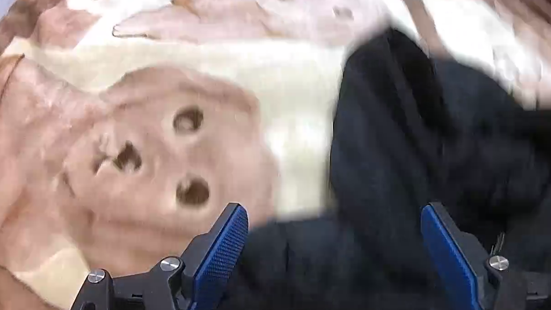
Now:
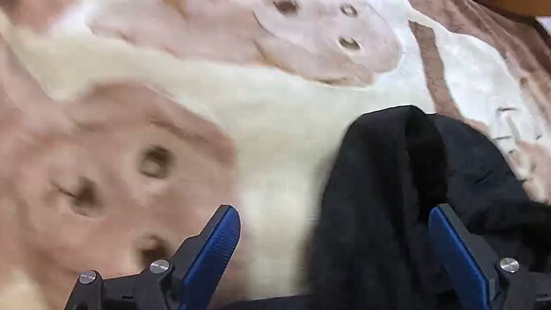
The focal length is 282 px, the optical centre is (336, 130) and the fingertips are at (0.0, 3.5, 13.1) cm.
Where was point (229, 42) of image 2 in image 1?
[238, 26]
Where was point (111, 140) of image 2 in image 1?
[147, 111]
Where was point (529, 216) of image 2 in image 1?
[533, 123]
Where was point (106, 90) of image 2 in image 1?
[136, 75]
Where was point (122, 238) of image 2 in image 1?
[162, 184]
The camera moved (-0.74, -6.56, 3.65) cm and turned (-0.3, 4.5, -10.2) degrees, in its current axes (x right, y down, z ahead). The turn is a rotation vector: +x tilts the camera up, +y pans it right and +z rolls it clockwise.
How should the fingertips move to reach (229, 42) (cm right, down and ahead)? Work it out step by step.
Same point in image 1: (238, 26)
Lens distortion: too large to triangulate
Estimated depth ≈ 30.5 cm
Right of the camera ≈ -12.7 cm
Down from the camera ≈ -10.3 cm
From the fingertips = (right, down, depth) − fingertips = (-12.7, -10.3, 30.5) − (0.0, 3.5, 13.1) = (-12.7, -13.8, 17.4) cm
If I closed now, would that point be between the fingertips? no
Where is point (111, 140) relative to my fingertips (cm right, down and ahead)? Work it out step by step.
Same point in image 1: (147, 111)
Lens distortion: too large to triangulate
Estimated depth ≈ 19.0 cm
Right of the camera ≈ -19.8 cm
Down from the camera ≈ 0.9 cm
From the fingertips = (right, down, depth) − fingertips = (-19.8, 0.9, 19.0) − (0.0, 3.5, 13.1) = (-19.8, -2.6, 5.9) cm
If I closed now, would that point be between the fingertips? no
